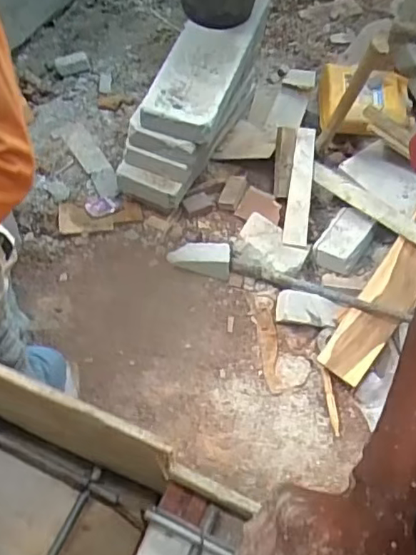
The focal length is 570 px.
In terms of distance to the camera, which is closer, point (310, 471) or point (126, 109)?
point (310, 471)

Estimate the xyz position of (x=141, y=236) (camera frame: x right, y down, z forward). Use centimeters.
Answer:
(-20.8, -12.9, 177.5)

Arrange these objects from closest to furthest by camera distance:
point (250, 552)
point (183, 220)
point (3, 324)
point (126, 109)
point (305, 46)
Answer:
point (250, 552) → point (3, 324) → point (183, 220) → point (126, 109) → point (305, 46)

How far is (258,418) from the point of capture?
1.461 m

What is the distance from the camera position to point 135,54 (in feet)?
7.645

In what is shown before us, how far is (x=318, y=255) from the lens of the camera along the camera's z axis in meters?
1.688

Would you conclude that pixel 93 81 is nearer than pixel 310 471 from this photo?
No

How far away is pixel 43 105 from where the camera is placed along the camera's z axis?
79.05 inches

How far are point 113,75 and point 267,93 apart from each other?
24.29 inches

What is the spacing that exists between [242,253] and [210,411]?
0.465m

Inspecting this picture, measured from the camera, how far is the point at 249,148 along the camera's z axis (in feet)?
6.431

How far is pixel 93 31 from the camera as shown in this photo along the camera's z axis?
7.904 ft

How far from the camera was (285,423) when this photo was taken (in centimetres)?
146.4

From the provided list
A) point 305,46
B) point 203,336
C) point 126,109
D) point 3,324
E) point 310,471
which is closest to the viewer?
point 3,324

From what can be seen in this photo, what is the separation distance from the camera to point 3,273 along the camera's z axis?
77.3 cm

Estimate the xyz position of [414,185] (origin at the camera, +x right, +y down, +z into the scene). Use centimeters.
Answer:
(63.1, -28.3, 173.8)

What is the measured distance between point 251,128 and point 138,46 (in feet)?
2.483

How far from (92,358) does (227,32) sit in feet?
3.585

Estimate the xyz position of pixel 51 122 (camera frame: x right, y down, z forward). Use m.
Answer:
(-0.557, -0.550, 1.990)

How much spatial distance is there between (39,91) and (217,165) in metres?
0.760

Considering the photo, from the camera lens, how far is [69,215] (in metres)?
1.752

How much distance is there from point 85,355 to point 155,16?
5.565 feet
